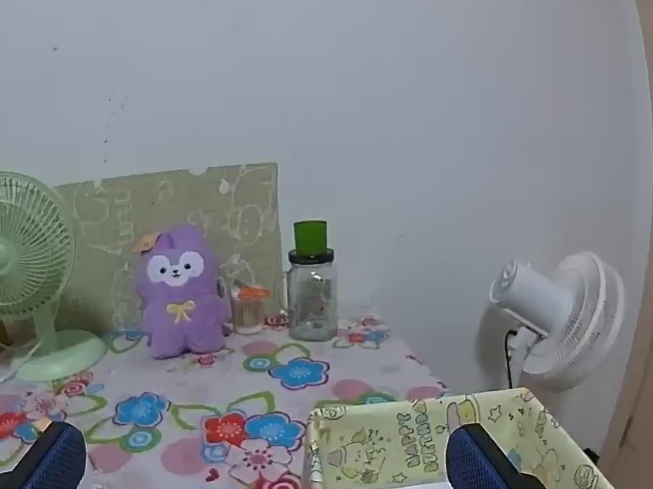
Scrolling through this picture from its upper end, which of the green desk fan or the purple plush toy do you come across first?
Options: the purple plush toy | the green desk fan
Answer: the green desk fan
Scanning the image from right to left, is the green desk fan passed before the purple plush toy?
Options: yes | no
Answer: no
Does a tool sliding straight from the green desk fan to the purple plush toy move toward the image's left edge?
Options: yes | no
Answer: no
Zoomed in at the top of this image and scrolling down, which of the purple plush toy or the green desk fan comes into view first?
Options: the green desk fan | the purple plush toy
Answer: the green desk fan
